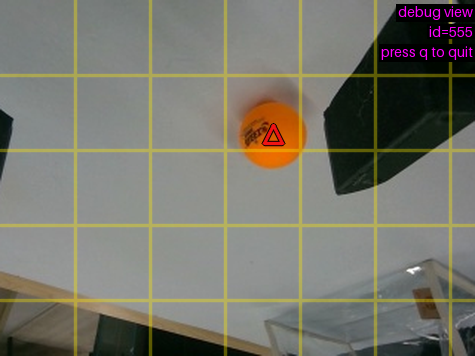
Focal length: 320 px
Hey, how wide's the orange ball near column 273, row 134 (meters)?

Around 0.040 meters

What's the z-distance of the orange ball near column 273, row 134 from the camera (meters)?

Around 0.182 meters

